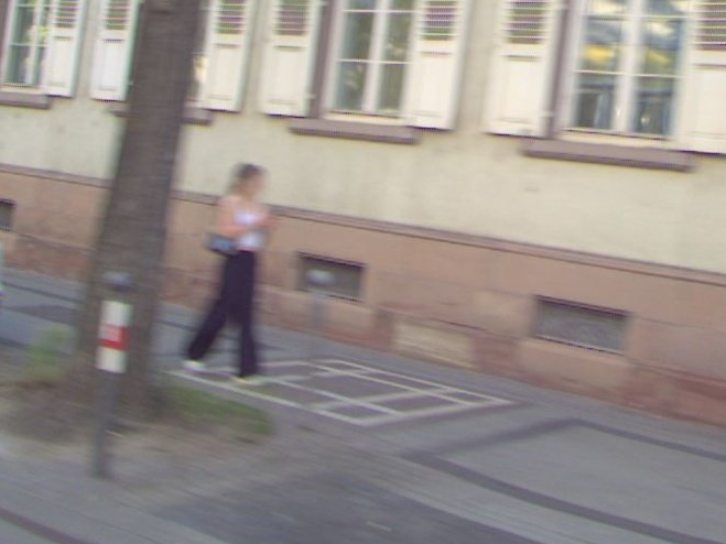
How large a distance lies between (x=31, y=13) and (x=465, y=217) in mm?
8192

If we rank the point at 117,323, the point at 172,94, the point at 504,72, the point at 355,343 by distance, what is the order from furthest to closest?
the point at 355,343
the point at 504,72
the point at 172,94
the point at 117,323

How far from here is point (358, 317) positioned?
10.9m

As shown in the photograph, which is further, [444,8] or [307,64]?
[307,64]

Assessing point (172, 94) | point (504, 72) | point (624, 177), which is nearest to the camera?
point (172, 94)

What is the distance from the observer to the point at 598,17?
962 cm

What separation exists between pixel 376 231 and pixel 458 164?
110cm

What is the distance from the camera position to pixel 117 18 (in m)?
13.4

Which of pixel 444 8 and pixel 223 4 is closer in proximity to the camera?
pixel 444 8

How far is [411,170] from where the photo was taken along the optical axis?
10662mm

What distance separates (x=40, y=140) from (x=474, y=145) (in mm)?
6554

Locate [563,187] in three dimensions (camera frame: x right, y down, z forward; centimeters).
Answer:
(180, -73, 960)

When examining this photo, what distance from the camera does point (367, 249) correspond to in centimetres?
1085

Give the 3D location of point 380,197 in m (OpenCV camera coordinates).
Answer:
(0.20, -0.71, 10.88)

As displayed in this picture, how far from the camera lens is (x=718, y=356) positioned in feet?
27.9

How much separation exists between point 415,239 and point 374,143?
1.11 metres

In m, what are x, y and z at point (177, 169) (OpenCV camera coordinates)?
(-1.09, -0.60, 6.76)

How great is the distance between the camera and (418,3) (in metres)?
10.6

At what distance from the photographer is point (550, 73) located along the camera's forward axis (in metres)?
9.68

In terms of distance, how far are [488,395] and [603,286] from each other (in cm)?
135

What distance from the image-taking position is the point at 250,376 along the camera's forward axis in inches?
326

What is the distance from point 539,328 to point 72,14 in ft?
24.9

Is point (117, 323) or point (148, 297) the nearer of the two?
point (117, 323)
